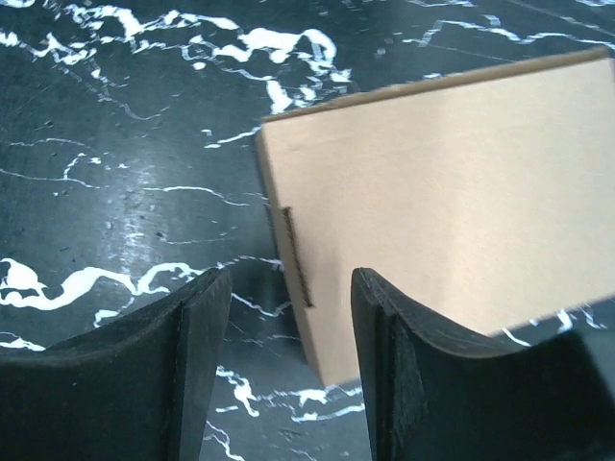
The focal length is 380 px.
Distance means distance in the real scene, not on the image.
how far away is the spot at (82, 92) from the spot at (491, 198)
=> 21.7 centimetres
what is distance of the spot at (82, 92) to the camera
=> 19.0 centimetres
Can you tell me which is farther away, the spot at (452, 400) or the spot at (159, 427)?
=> The spot at (159, 427)
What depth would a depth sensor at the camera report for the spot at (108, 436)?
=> 6.5 centimetres
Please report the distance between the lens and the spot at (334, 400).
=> 21.8 centimetres
